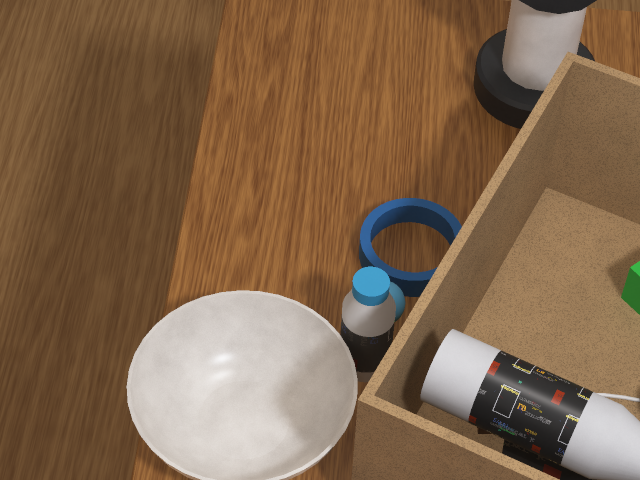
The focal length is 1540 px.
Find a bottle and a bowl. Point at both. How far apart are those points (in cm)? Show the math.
Bottle: at (368, 320), depth ≈ 124.5 cm
Bowl: at (242, 387), depth ≈ 130.1 cm
Offset across the image ≈ 12.0 cm
Depth offset = 130.1 - 124.5 = 5.6 cm
Distance = sqrt(offset across the image^2 + depth offset^2) = sqrt(12.0^2 + 5.6^2) = 13.2 cm
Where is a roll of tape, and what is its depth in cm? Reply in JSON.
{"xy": [401, 215], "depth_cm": 141.2}
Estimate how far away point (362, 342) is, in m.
1.266
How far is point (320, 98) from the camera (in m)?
1.515
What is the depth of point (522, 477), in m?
1.069
